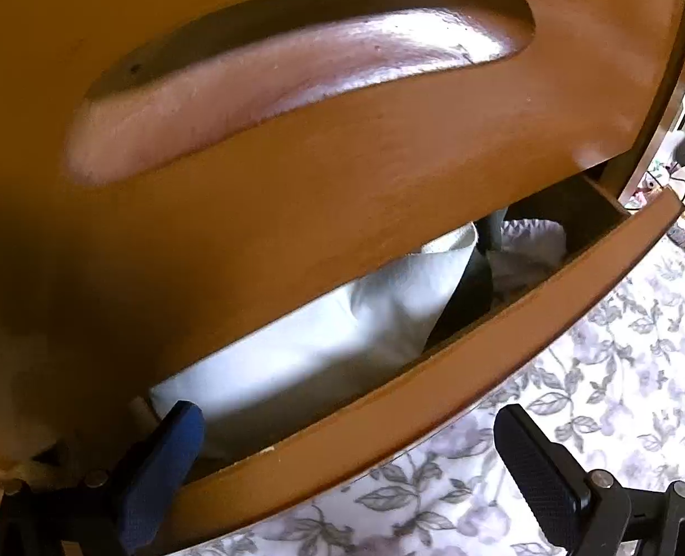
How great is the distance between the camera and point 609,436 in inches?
11.64

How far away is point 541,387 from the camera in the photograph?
13.55 inches

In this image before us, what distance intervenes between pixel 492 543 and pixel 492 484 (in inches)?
2.84

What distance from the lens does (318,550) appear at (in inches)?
10.92

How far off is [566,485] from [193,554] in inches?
16.47

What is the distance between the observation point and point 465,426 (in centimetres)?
33.4

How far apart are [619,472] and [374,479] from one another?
31.9 cm

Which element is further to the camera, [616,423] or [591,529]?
[616,423]

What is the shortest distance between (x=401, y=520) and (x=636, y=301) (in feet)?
1.51

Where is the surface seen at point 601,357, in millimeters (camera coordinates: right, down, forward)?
(344, 98, 349)

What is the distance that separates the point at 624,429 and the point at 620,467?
51mm

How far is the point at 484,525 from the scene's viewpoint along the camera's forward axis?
273mm

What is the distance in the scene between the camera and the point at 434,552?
0.869 feet

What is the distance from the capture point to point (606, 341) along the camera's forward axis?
35.9 centimetres

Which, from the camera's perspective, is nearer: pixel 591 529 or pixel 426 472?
pixel 591 529

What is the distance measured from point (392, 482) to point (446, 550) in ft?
0.34

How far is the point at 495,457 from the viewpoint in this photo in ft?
1.02

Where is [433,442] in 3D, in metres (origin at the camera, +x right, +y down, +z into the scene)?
(0.099, 0.177, 0.330)

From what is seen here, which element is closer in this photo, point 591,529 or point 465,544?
point 591,529

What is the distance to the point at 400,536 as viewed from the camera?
0.28 meters

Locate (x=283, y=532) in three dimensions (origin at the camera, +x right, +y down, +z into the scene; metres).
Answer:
(-0.066, 0.273, 0.291)
